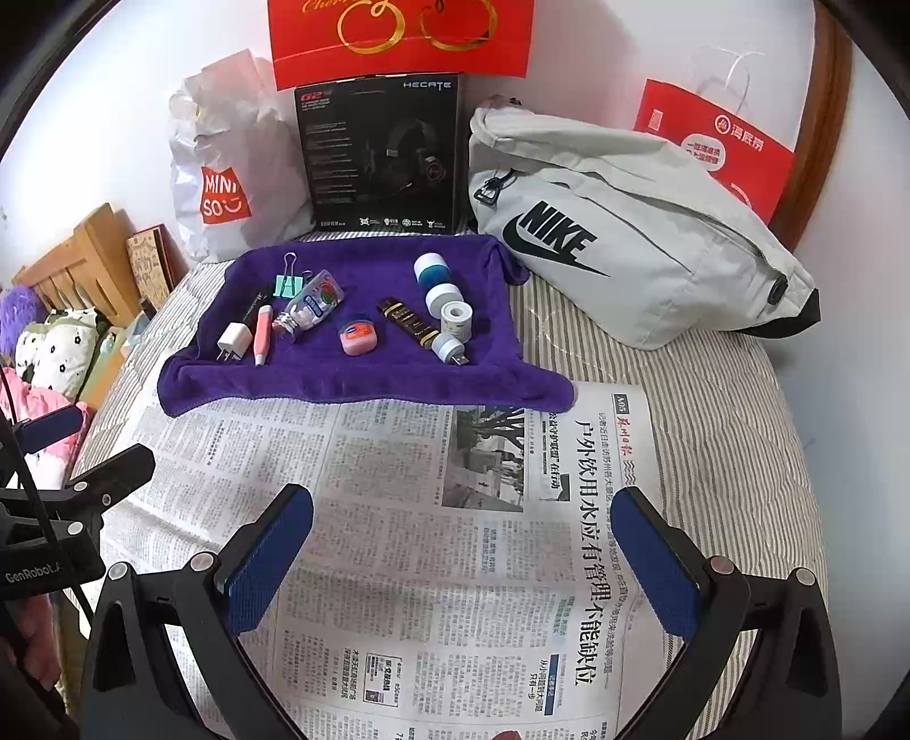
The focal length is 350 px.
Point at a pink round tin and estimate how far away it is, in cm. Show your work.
Location: (357, 336)
Edge pixels: (339, 340), (375, 330)
Apparent size = sqrt((375 - 339)**2 + (340 - 330)**2) = 37 px
Actual size ~ 3.5 cm
Depth = focal length * actual size / apparent size = 350 * 3.5 / 37 = 33.1 cm
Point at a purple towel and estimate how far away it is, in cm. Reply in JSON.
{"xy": [319, 382], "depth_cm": 27.3}
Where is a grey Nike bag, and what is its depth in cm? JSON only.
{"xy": [626, 239], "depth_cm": 28.2}
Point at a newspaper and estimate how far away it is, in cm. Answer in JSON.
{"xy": [455, 541], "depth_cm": 22.7}
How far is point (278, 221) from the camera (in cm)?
41.0
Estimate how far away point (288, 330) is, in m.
0.314
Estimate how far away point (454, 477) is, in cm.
25.8
